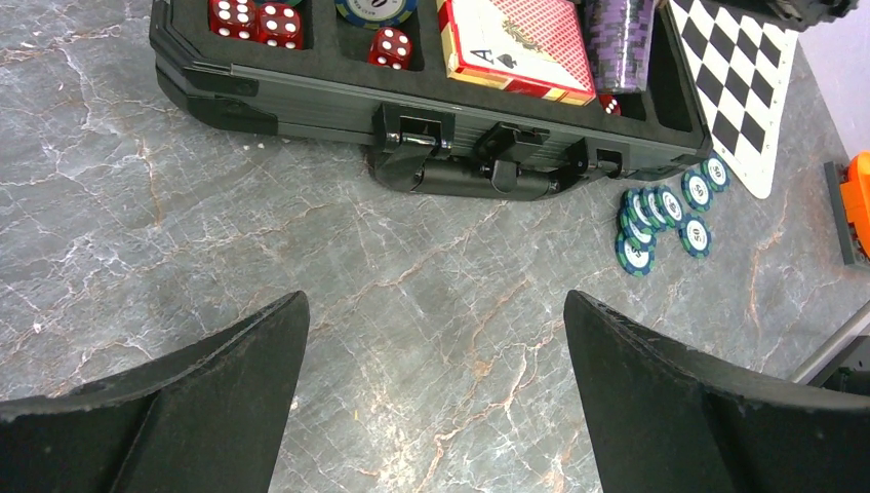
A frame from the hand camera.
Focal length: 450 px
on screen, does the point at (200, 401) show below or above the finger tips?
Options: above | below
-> below
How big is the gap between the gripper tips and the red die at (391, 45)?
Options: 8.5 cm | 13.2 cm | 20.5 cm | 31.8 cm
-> 13.2 cm
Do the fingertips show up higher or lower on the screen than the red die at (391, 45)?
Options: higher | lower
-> lower
